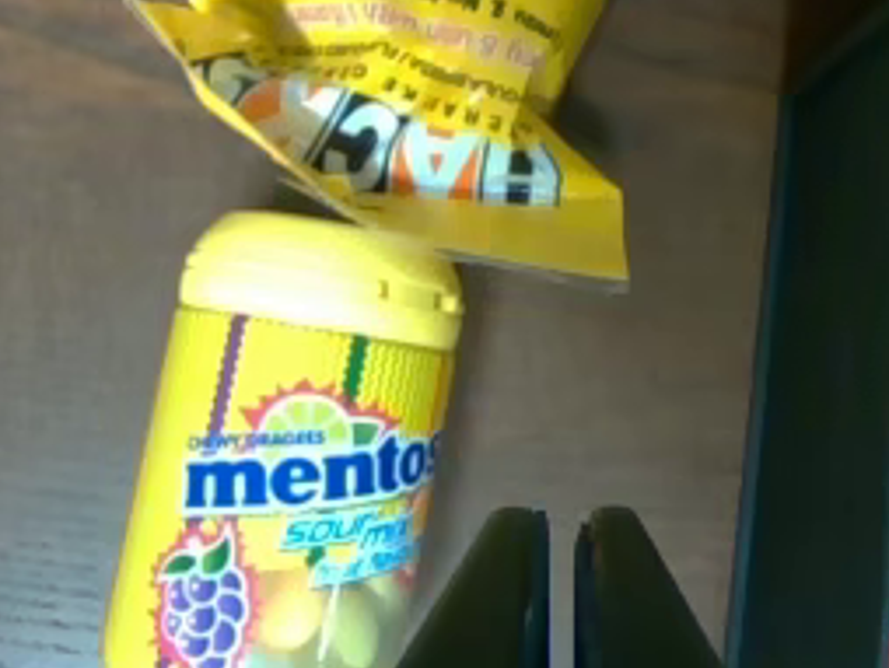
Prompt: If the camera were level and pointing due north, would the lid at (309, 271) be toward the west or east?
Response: west

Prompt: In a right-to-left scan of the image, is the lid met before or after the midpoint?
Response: after

